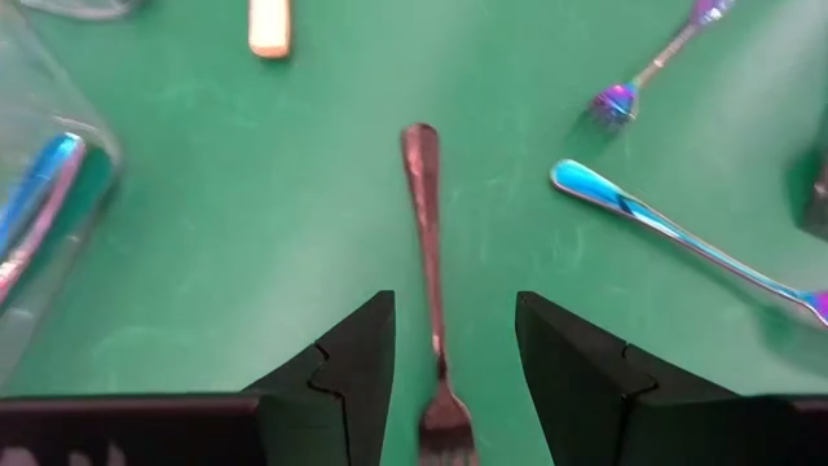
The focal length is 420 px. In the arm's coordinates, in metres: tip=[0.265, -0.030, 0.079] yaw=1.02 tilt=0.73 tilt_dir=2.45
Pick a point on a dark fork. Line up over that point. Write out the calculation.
Dark fork: at (424, 246)
Spot straight below the gripper: (418, 347)
Error right in the image ≈ 0.003 m
Error up in the image ≈ 0.047 m
Image right, in the arm's axes = (cos(yaw), sin(yaw)) = (cos(1.02), sin(1.02)) = (0.523, 0.852)
Image up, in the arm's axes = (-sin(yaw), cos(yaw)) = (-0.852, 0.523)
Move = error right × image right + error up × image up = 0.003 × (0.523, 0.852) + 0.047 × (-0.852, 0.523) = (-0.038, 0.027) m
New position = tip + move = (0.265, -0.030) + (-0.038, 0.027) = (0.227, -0.003) m
Length of the move = √((-0.038)² + 0.027²) = 0.047 m
Lined up before the move (within 0.02 m)? 0.047 ≥ 0.02, so no
